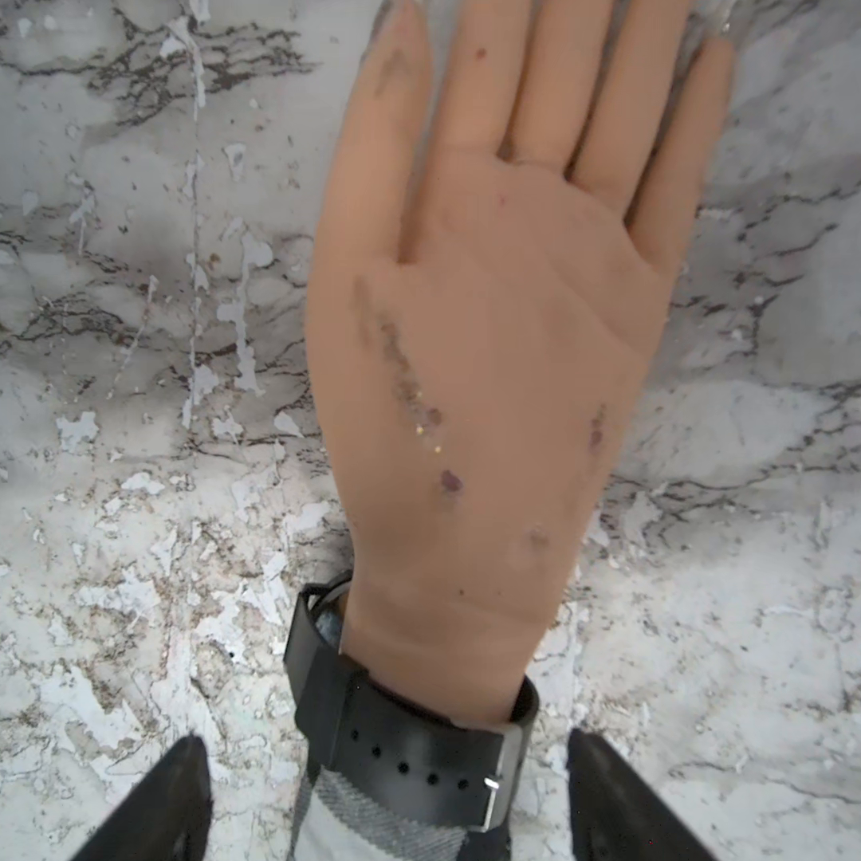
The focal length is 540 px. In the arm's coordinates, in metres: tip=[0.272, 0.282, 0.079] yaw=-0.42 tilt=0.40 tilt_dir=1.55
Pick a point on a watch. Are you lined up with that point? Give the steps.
Watch: pixel (437, 766)
Spot straight below the gripper: (390, 716)
Gap right in the picture ≈ 0.009 m
Gap up in the picture ≈ -0.009 m
Picture right, in the arm's axes = (cos(yaw), sin(yaw)) = (cos(-0.42), sin(-0.42)) = (0.913, -0.408)
Picture up, in the arm's axes = (-sin(yaw), cos(yaw)) = (0.408, 0.913)
Move = gap right × picture right + gap up × picture up = 0.009 × (0.913, -0.408) + (-0.009) × (0.408, 0.913) = (0.005, -0.012) m
Goal = tip + move = (0.272, 0.282) + (0.005, -0.012) = (0.277, 0.270) m
Distance to move = √(0.005² + (-0.012)²) = 0.013 m
Lined up (within 0.02 m)? 0.013 < 0.02, so yes
